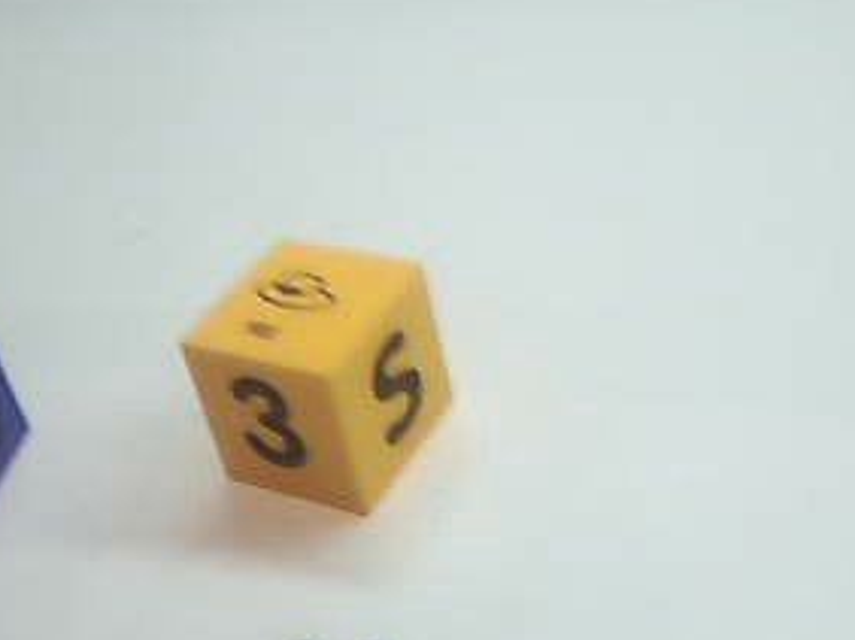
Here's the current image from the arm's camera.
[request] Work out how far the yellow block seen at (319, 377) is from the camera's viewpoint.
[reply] 13.9 inches
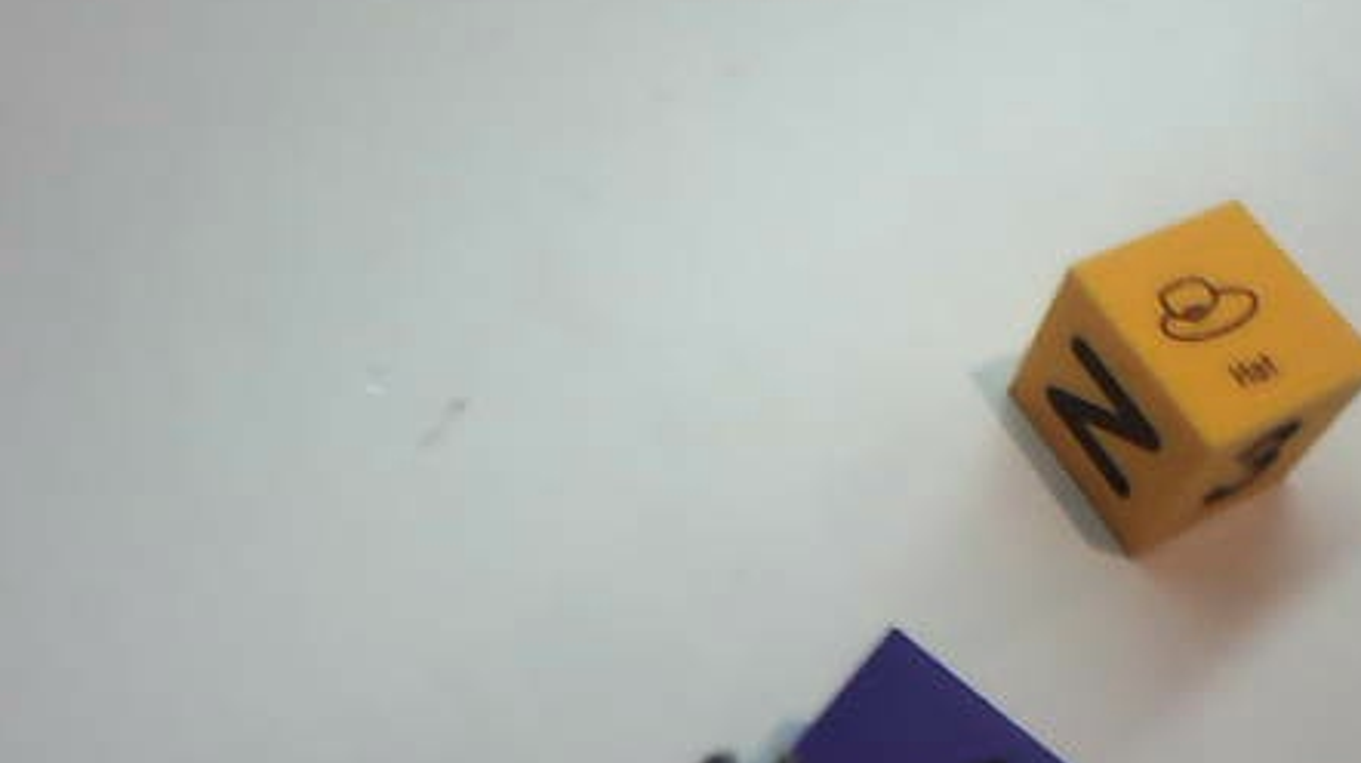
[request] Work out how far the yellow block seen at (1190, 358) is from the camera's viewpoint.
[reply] 11.3 inches
